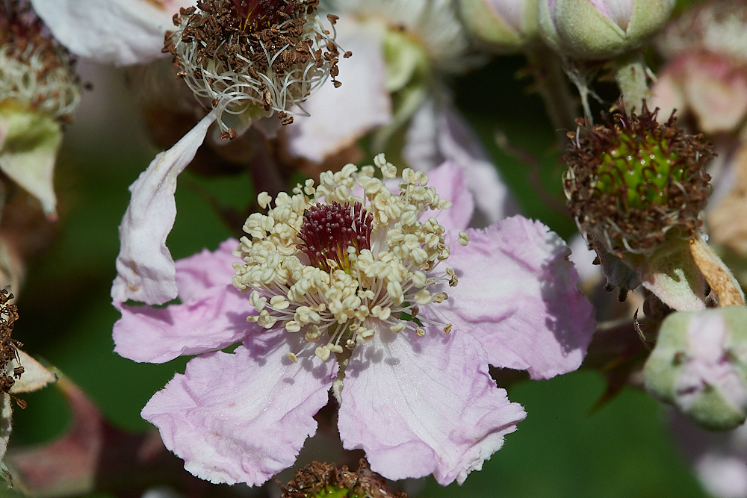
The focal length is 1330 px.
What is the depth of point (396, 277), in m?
0.074
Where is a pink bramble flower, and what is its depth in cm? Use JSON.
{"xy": [360, 330], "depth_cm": 7.3}
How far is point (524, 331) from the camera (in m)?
0.076
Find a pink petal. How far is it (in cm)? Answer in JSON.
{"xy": [243, 410], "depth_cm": 7.3}
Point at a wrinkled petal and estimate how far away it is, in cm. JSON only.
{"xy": [153, 225], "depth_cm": 7.5}
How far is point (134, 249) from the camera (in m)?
0.075
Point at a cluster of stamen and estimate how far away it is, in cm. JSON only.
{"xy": [345, 257], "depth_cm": 7.6}
